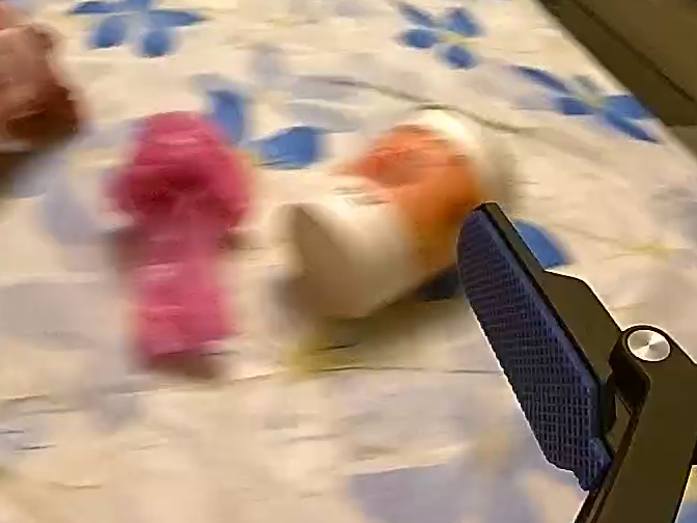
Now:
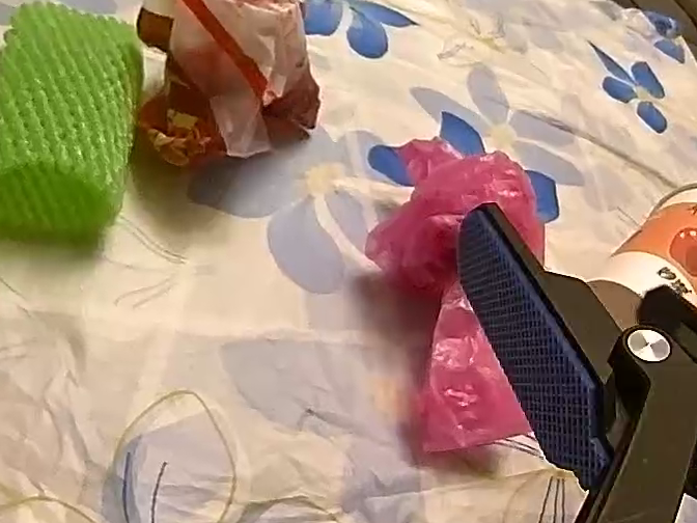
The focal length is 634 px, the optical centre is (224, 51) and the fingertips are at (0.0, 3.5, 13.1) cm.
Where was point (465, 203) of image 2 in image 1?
[151, 159]
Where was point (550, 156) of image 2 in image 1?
[323, 110]
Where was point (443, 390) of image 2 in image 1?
[146, 307]
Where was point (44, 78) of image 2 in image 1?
out of view
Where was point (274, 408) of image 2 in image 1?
[27, 332]
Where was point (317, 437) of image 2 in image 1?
[60, 351]
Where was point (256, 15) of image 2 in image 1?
out of view
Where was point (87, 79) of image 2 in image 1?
out of view
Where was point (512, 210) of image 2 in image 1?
[194, 159]
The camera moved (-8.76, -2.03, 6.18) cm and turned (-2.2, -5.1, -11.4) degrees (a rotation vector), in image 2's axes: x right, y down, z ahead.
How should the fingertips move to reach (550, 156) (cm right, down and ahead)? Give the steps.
Match in image 1: (323, 110)
Lens distortion: too large to triangulate
Depth by eye ≈ 29.6 cm
Right of the camera ≈ 17.0 cm
Down from the camera ≈ 5.5 cm
Offset = (right, down, depth) - fingertips = (17.0, 5.5, 29.6) - (0.0, 3.5, 13.1) = (17.0, 2.0, 16.5) cm
Is that point where the fingertips would close? no
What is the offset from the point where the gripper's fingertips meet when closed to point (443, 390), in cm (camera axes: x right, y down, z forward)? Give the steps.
Match in image 1: (146, 307)
Lens distortion: too large to triangulate
Depth by eye ≈ 15.7 cm
Right of the camera ≈ 6.4 cm
Down from the camera ≈ 9.9 cm
Offset = (right, down, depth) - fingertips = (6.4, 9.9, 15.7) - (0.0, 3.5, 13.1) = (6.4, 6.4, 2.6) cm
Is that point where the fingertips would close? no
